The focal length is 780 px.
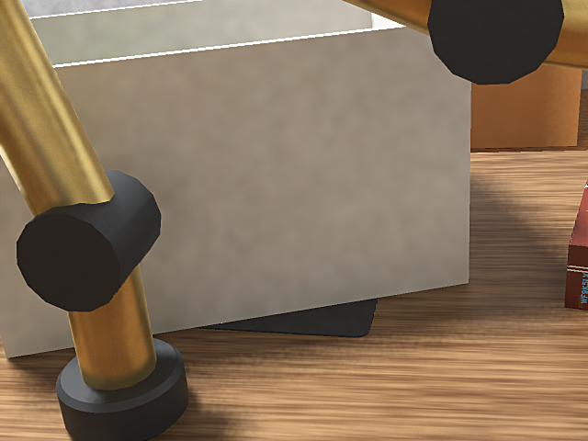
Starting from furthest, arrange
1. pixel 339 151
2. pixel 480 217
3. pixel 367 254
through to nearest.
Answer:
pixel 480 217, pixel 367 254, pixel 339 151

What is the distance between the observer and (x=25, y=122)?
0.434 m

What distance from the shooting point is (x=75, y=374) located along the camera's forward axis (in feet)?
1.707

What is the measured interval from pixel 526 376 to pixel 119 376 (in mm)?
275

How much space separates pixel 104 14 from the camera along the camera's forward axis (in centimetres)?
76.2

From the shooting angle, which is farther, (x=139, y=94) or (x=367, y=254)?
(x=367, y=254)

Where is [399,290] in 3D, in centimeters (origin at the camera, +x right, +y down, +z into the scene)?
(8.8, 5.9, 64.8)

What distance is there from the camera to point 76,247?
0.447 meters

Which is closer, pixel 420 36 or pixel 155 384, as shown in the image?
pixel 155 384

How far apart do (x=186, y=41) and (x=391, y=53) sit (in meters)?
0.290

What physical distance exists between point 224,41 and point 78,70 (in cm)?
28.3

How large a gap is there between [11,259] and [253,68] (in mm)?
228

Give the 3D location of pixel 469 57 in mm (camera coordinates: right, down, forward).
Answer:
(89, -82, 391)

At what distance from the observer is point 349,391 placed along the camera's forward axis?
53.6cm

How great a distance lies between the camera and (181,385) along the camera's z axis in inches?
20.41

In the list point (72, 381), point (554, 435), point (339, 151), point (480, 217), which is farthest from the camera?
point (480, 217)

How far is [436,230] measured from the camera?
632 millimetres

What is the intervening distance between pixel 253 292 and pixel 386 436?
0.180 meters

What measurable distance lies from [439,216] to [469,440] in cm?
20.2

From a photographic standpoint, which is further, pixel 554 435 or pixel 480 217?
pixel 480 217

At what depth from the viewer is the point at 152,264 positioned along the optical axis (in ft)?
1.965

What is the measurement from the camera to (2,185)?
21.83 inches

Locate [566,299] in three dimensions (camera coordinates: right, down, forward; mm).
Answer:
(213, 62, 609)
